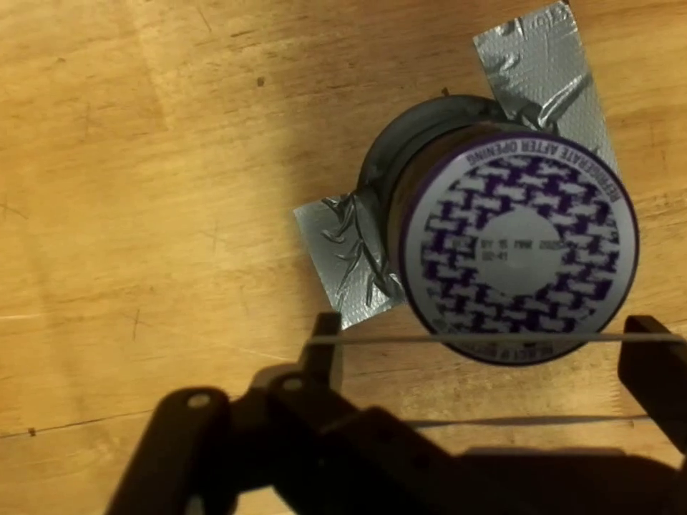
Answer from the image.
Could you check if point column 198, row 320 is closer to the camera than 160 mm? True or false?
false

Could you check if point column 264, row 298 is closer to the camera than 200 mm? True or false?
false

Could you check if point column 381, row 310 is closer to the camera than 200 mm? True or false?
false

Could you check if point column 335, row 222 is closer to the camera than 200 mm? True or false?
false

